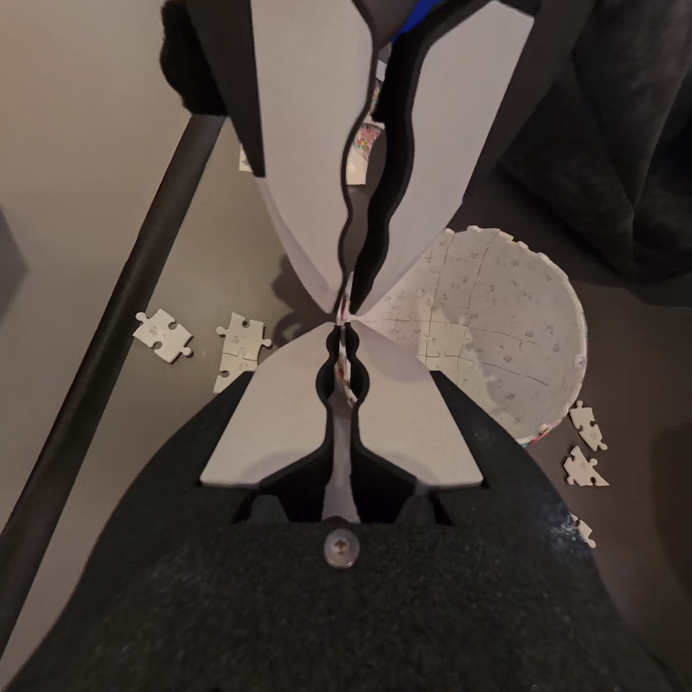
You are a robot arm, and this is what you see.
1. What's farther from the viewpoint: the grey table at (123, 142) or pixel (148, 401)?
The grey table at (123, 142)
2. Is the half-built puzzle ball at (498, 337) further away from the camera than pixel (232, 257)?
No
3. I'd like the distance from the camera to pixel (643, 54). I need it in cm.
16.8 cm
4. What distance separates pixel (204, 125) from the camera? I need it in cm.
23.9 cm
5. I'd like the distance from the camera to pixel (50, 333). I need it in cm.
18.6 cm
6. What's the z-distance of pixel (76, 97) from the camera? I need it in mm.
220 mm
